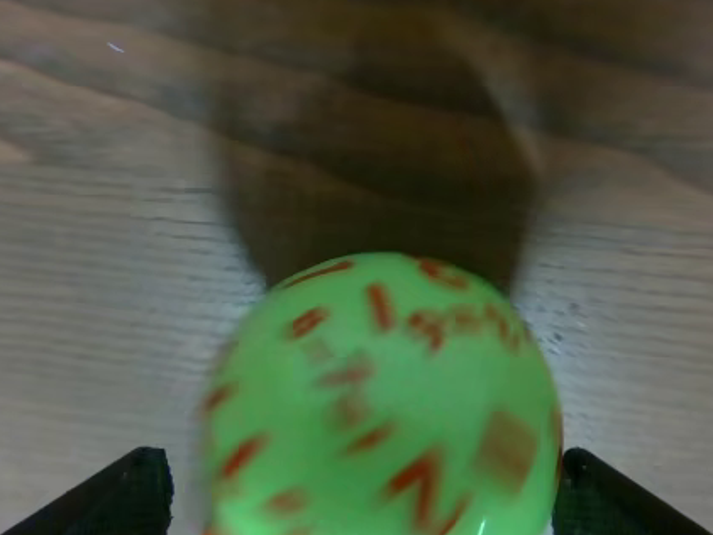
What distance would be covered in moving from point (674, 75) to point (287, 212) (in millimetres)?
80

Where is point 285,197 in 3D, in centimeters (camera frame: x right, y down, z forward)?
(-1.5, -1.5, 11.9)

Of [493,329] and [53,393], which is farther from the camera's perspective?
[53,393]

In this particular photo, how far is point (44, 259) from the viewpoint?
0.130 metres

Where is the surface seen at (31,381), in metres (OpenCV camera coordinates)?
(-0.088, 0.031, 0.146)

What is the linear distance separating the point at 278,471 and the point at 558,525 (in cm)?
4.8

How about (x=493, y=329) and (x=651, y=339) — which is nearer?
(x=493, y=329)

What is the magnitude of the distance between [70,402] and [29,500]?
0.153ft

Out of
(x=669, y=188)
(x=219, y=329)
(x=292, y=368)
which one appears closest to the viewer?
(x=292, y=368)

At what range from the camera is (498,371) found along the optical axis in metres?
0.086

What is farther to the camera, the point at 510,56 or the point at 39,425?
the point at 39,425

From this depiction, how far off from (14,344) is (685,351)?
6.55 inches

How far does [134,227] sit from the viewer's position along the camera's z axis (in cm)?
12.4

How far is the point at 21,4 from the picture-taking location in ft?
0.347

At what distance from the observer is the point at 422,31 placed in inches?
4.06

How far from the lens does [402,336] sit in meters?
0.085

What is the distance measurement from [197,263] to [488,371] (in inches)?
2.88

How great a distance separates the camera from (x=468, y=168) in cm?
11.3

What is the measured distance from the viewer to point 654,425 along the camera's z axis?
0.450ft

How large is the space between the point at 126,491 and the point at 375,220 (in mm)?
70

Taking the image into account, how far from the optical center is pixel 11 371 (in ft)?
0.475

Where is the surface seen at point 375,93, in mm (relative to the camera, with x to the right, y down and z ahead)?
(4, -34, 108)

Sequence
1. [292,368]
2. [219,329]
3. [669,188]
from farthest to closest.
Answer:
[219,329], [669,188], [292,368]
